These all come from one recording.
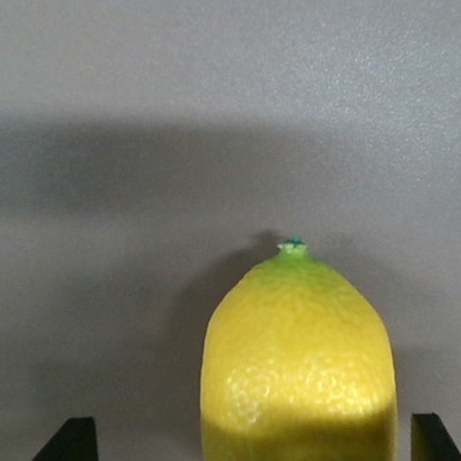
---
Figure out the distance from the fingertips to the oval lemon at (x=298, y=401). Approx. 38 mm
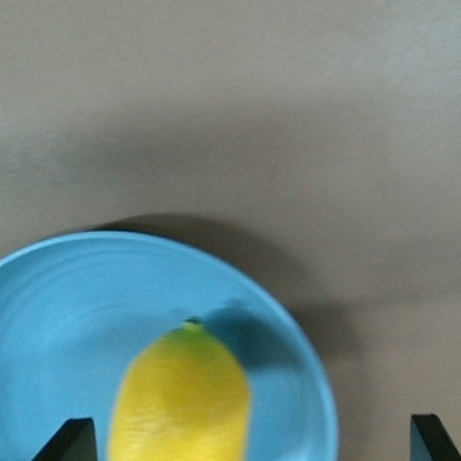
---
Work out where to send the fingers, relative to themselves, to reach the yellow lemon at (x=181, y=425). Left 32 mm, down 24 mm and forward 45 mm
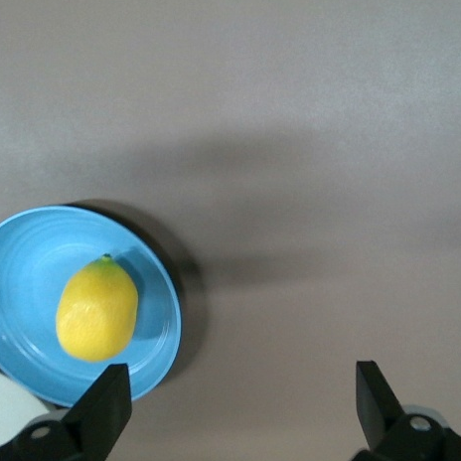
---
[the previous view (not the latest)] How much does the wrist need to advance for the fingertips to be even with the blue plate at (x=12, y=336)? Approx. 98 mm
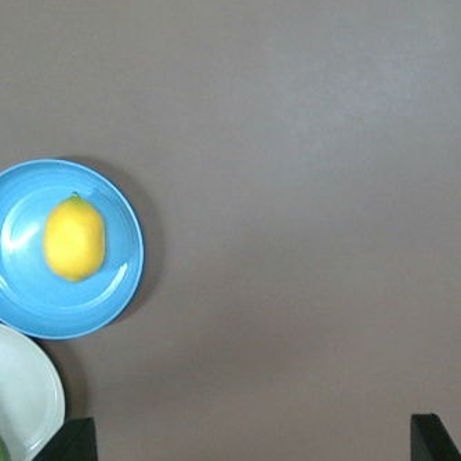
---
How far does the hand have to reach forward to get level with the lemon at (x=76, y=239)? Approx. 382 mm
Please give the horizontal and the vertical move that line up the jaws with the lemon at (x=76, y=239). Left 202 mm and up 5 mm
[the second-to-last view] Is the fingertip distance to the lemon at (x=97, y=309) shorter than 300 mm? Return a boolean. True
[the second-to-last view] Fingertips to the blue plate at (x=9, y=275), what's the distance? Approx. 299 mm
